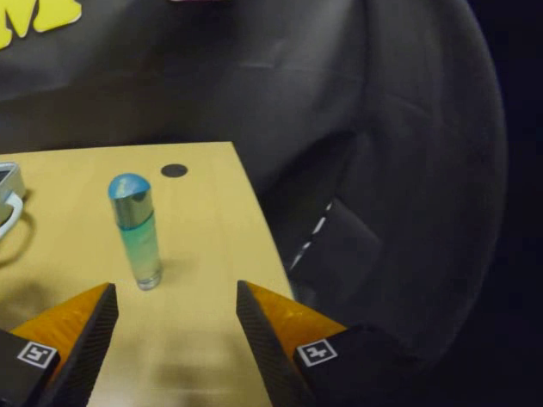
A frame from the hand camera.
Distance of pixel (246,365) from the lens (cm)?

26.3

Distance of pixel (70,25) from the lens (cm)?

44.8

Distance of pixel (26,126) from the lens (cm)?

56.6

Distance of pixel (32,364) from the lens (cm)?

4.8

